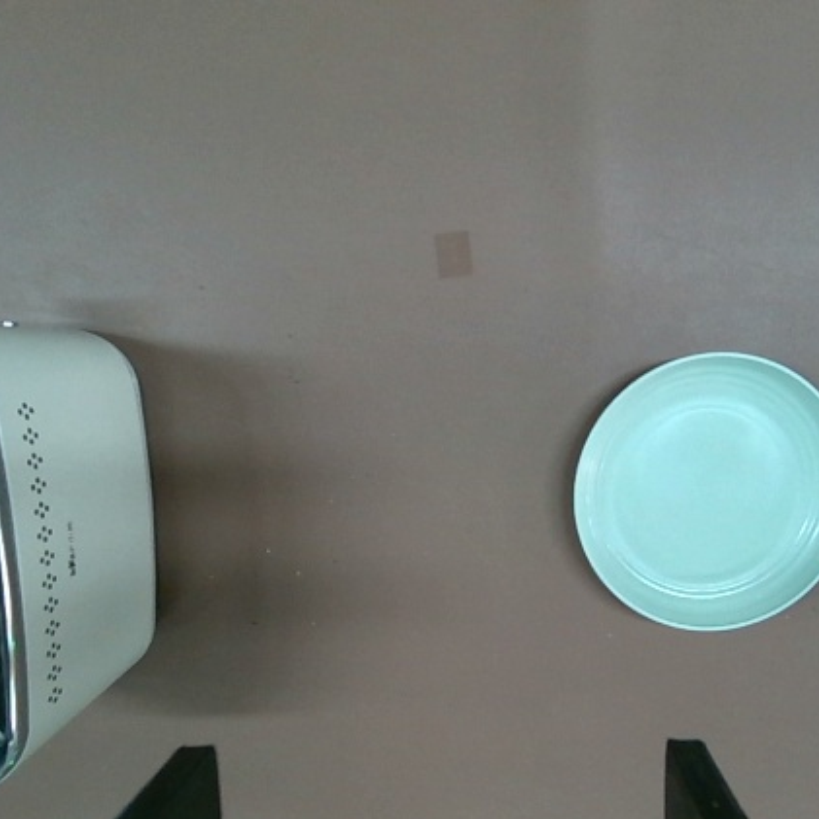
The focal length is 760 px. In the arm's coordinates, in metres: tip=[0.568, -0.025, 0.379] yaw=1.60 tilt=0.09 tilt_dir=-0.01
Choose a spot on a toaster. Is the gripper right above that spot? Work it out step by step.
Toaster: pixel (10, 539)
Going straight down, the gripper lands at: (481, 468)
Error right in the picture ≈ -0.232 m
Error up in the picture ≈ -0.003 m
Picture right, in the arm's axes = (cos(yaw), sin(yaw)) = (cos(1.60), sin(1.60)) = (-0.029, 1.000)
Picture up, in the arm's axes = (-sin(yaw), cos(yaw)) = (-1.000, -0.029)
Move = error right · picture right + error up · picture up = -0.232 · (-0.029, 1.000) + (-0.003) · (-1.000, -0.029) = (0.010, -0.232) m
Goal = tip + move = (0.568, -0.025) + (0.010, -0.232) = (0.578, -0.257) m
Distance to move = √(0.010² + (-0.232)²) = 0.232 m
Lined up (within 0.02 m)? 0.232 ≥ 0.02, so no
